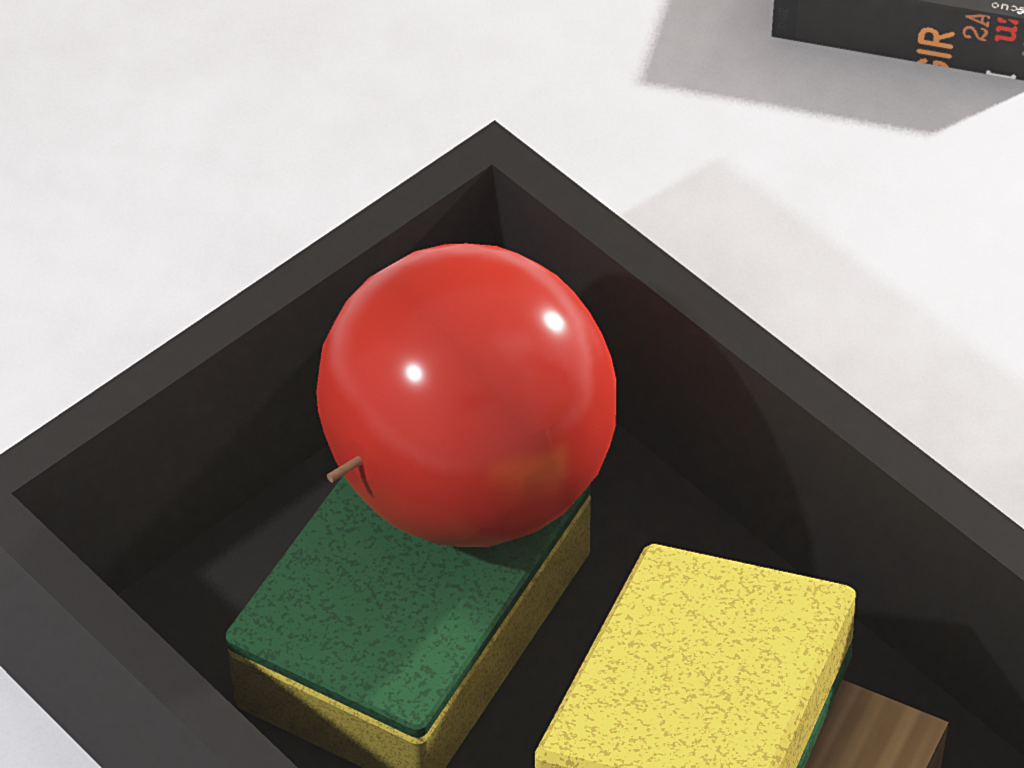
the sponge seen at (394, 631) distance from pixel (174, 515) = 0.09 m.
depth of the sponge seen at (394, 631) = 0.85 m.
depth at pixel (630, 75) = 1.04 m.
